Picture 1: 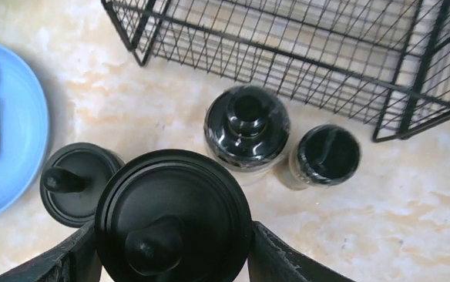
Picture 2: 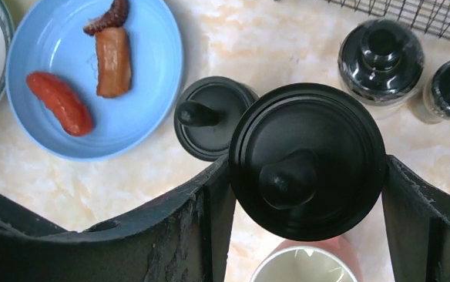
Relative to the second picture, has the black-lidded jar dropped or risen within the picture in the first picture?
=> dropped
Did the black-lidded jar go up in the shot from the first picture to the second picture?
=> yes
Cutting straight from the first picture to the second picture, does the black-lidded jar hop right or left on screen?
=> right
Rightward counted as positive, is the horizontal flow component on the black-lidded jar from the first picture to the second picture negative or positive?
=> positive
